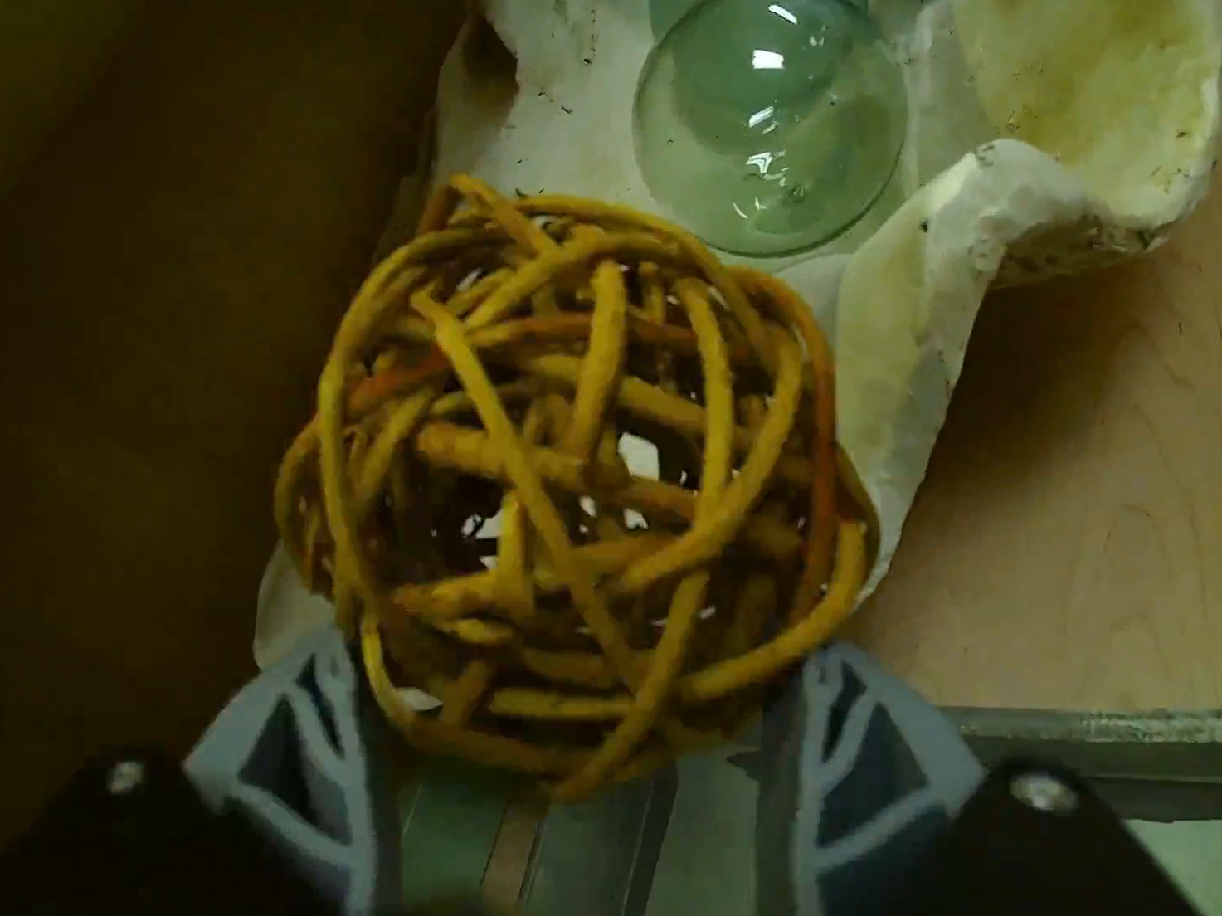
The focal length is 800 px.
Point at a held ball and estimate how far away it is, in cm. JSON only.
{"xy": [565, 494], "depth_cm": 9.2}
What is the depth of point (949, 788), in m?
0.08
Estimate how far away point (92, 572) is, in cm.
33.0
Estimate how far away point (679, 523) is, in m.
0.09
